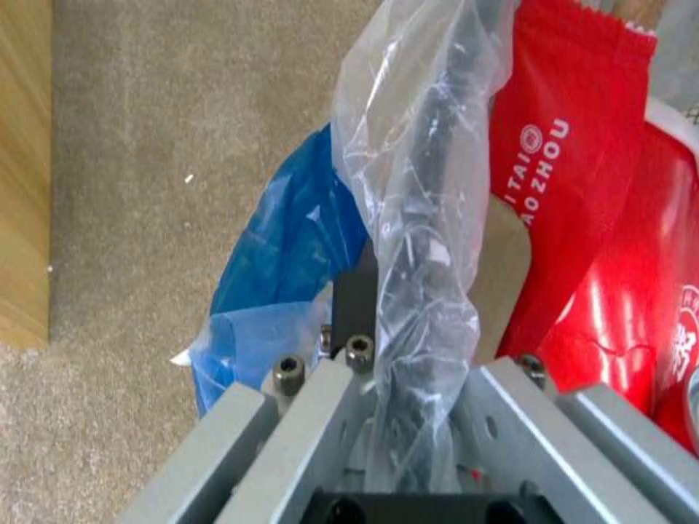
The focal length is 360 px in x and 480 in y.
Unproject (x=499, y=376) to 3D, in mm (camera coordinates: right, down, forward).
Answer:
(37, 21, 88)

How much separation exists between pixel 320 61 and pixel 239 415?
1.837 feet

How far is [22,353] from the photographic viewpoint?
14.33 inches

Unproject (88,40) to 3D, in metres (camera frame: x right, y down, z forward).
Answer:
(-0.360, -0.232, 0.487)

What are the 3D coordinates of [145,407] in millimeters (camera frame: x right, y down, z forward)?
(-215, 115, 375)

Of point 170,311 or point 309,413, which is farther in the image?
point 170,311

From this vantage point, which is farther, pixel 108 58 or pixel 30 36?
pixel 108 58

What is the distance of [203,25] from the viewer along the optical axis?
0.539 meters

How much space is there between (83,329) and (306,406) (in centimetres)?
41.3

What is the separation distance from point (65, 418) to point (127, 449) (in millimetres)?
64

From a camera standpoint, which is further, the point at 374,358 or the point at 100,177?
the point at 100,177

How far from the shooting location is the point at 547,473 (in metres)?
0.070

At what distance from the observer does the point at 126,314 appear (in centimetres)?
39.8

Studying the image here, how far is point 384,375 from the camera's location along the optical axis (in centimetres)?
9.7

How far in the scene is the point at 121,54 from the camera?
49.4cm

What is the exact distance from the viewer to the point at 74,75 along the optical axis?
0.468m

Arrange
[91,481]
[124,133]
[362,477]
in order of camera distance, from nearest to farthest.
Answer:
[362,477], [91,481], [124,133]

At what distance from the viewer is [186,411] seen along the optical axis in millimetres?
383

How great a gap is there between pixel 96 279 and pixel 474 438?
0.444 m

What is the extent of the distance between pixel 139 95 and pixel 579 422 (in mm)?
560

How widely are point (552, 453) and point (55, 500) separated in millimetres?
439

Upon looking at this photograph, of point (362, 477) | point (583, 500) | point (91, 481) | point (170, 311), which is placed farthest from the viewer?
point (170, 311)

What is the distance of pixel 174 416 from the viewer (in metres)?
0.379
